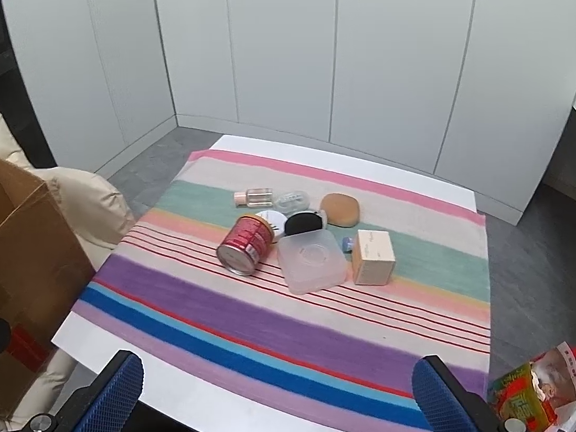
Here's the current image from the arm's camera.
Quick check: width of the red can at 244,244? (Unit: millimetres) 58 millimetres.
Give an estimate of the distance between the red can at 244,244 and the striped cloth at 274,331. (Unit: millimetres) 111 millimetres.
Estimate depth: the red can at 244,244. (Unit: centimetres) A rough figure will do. 40 centimetres.
